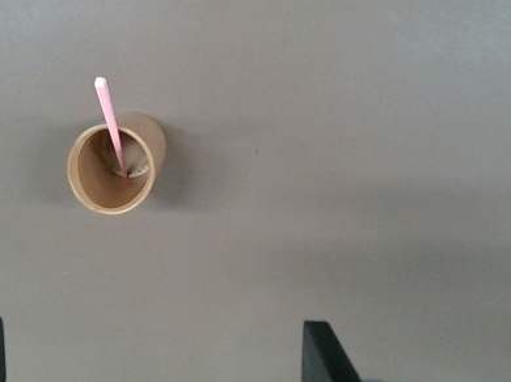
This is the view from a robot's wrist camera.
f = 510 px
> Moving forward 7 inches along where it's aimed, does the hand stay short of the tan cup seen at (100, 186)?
Yes.
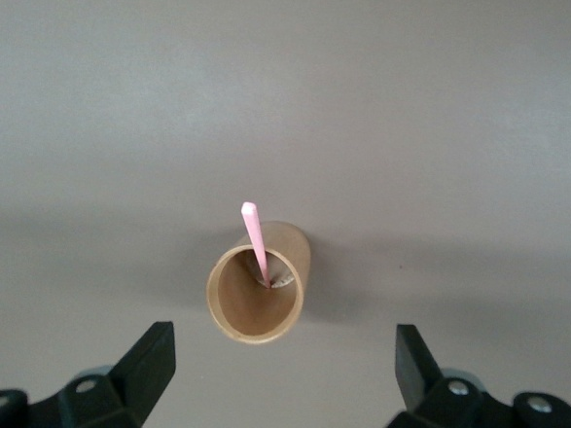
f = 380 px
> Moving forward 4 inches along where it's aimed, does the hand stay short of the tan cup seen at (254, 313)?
Yes.
